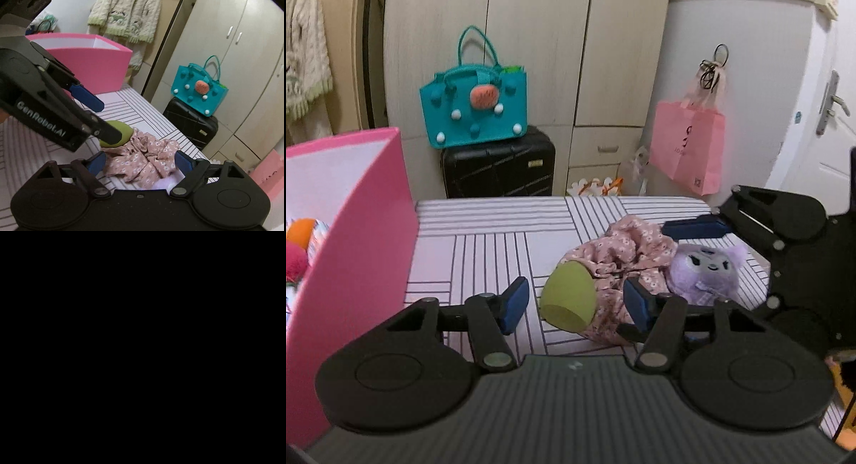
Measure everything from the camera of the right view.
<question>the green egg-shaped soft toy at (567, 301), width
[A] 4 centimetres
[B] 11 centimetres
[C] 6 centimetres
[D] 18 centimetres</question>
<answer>A</answer>
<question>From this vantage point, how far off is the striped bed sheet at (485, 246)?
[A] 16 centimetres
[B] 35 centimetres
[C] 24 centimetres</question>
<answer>C</answer>
